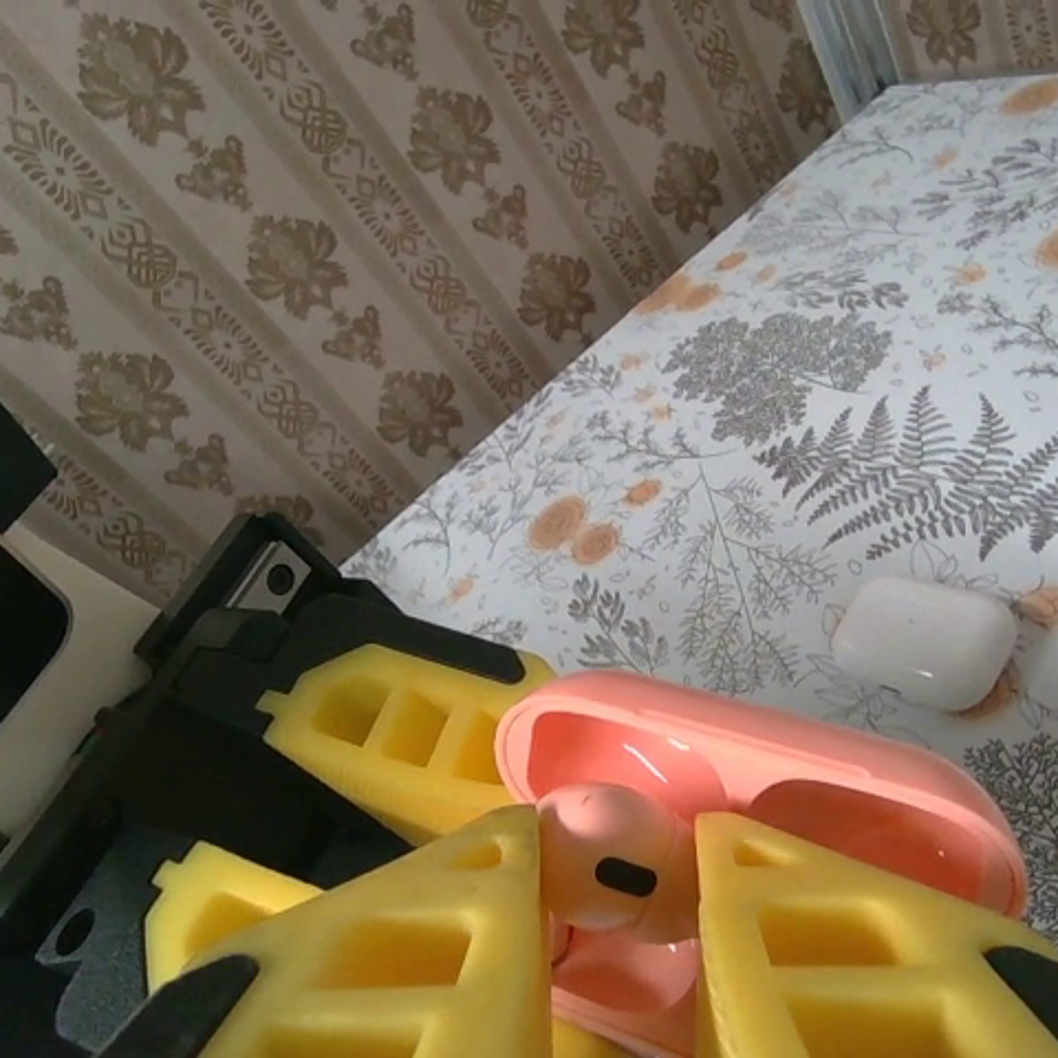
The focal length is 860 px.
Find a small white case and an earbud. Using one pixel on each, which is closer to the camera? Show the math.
Small white case: at (922, 640), depth: about 29.5 cm
Earbud: at (618, 854), depth: about 8.4 cm
Depths: 8.4 < 29.5
Closer to the camera: earbud
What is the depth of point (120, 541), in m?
0.59
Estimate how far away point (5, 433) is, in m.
0.12
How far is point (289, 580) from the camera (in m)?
0.17
